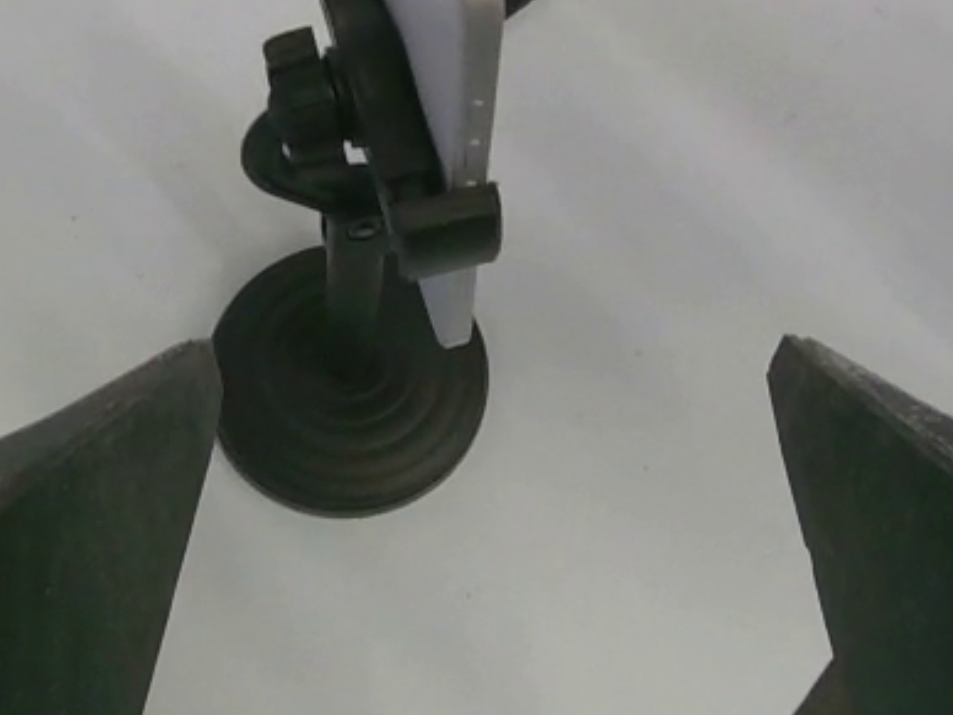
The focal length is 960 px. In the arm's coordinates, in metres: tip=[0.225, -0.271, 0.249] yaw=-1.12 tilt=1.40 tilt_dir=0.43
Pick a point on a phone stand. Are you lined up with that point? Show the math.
Phone stand: pixel (352, 411)
Where the gripper would land, going straight down: (396, 590)
Gap right in the image ≈ -0.022 m
Gap up in the image ≈ 0.063 m
Image right, in the arm's axes = (cos(yaw), sin(yaw)) = (cos(-1.12), sin(-1.12)) = (0.436, -0.900)
Image up, in the arm's axes = (-sin(yaw), cos(yaw)) = (0.900, 0.436)
Move = gap right * image right + gap up * image up = -0.022 * (0.436, -0.900) + 0.063 * (0.900, 0.436) = (0.047, 0.047) m
Target = tip + move = (0.225, -0.271) + (0.047, 0.047) = (0.272, -0.224) m
Length of the move = sqrt(0.047^2 + 0.047^2) = 0.066 m
Lined up (within 0.02 m)? 0.066 >= 0.02, so no
